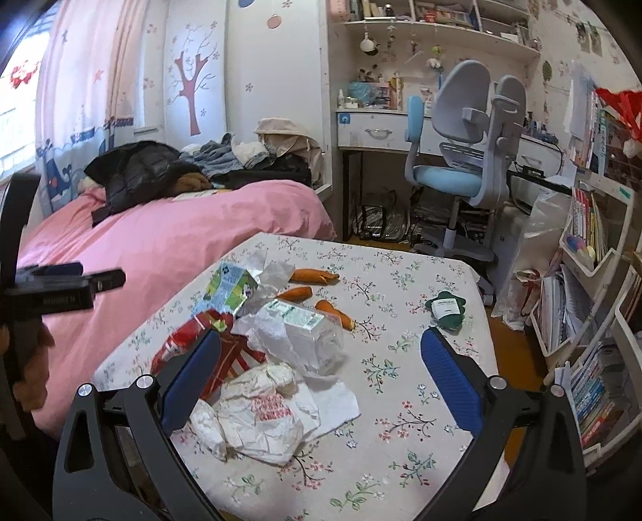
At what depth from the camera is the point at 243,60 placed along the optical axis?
1.034 metres

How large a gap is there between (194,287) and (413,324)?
368 millimetres

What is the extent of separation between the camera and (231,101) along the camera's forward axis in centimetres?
119.2

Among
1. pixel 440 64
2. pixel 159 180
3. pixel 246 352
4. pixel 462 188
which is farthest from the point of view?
pixel 440 64

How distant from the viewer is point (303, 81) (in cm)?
101.2

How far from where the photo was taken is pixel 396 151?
1091 mm

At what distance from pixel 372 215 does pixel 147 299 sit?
1349mm

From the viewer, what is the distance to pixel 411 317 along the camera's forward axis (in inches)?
13.17

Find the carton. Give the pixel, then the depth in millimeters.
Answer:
[230,287], 293 millimeters

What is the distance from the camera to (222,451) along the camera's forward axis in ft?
0.542

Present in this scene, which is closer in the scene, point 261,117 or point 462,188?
point 462,188

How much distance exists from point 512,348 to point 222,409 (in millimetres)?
1068

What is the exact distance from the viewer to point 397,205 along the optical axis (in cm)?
154.3

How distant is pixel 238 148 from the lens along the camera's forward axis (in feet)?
3.381

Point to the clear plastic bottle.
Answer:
(305, 334)

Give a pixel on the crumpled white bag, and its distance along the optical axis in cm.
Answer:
(257, 417), 18.7 cm

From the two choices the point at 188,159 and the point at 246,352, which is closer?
the point at 246,352

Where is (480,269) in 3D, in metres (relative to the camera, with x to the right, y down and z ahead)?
(0.852, 0.045, 1.106)

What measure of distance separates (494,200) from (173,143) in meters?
1.950

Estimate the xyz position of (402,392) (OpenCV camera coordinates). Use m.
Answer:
(0.090, 0.143, 0.230)

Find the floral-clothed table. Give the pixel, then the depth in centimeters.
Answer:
(405, 404), 21.5 centimeters
